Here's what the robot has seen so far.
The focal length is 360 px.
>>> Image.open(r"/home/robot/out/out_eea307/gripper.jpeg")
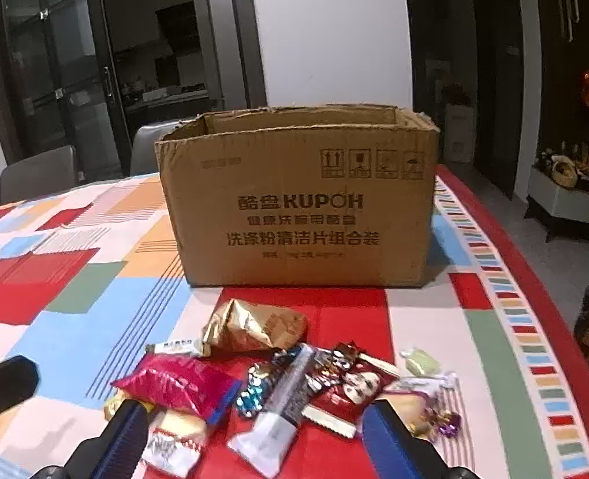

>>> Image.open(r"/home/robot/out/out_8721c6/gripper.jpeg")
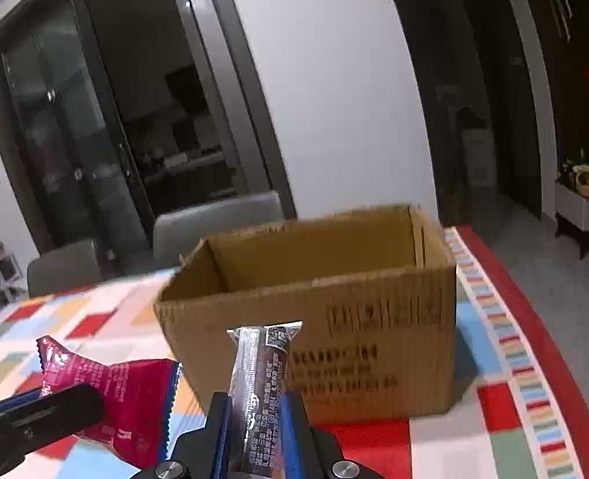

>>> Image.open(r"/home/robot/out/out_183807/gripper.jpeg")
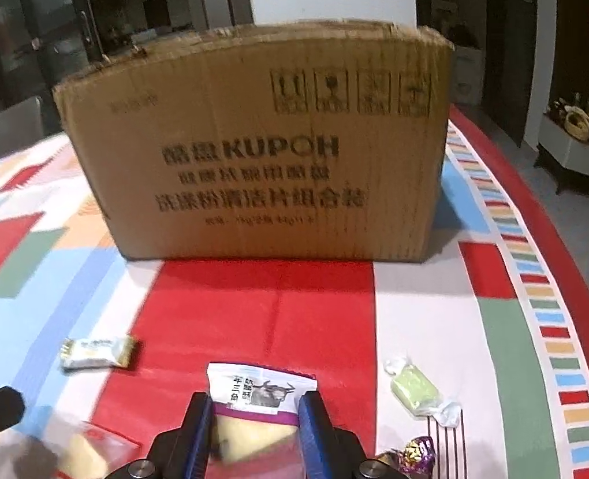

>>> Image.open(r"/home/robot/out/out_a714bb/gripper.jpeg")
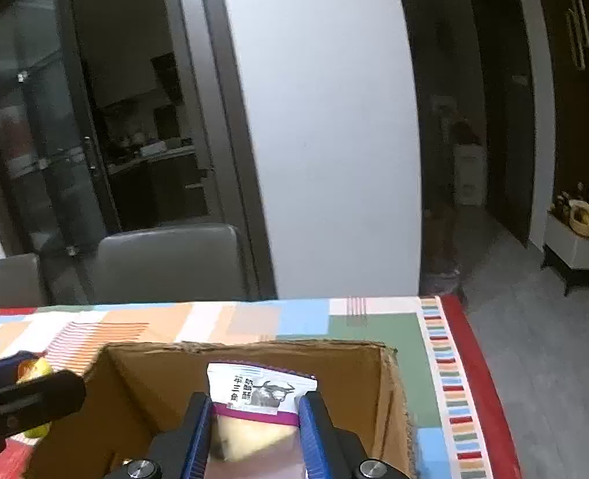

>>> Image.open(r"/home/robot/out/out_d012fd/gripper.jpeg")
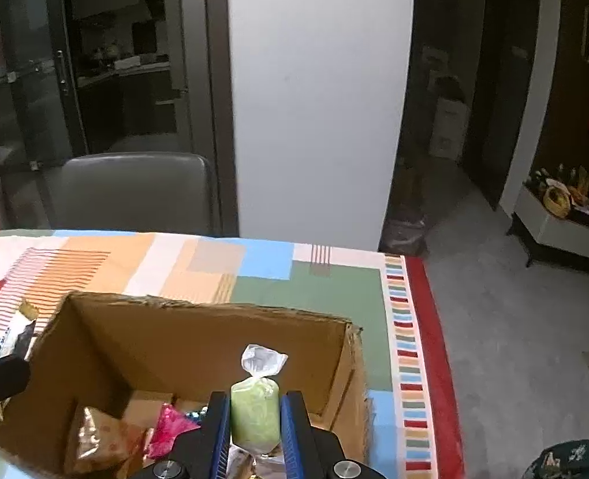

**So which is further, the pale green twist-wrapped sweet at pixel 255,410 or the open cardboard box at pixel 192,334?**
The open cardboard box is more distant.

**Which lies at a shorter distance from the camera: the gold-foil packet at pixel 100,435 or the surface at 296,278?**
The gold-foil packet at pixel 100,435 is closer.

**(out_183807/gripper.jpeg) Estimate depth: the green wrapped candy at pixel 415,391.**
That's 159 mm.

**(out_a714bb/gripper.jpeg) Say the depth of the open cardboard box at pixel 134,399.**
About 282 mm from the camera.

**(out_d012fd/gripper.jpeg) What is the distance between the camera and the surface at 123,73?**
2763 mm from the camera.

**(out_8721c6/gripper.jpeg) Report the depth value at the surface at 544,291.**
Looks like 1531 mm.

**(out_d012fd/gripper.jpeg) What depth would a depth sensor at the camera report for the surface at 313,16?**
It's roughly 1011 mm from the lens.

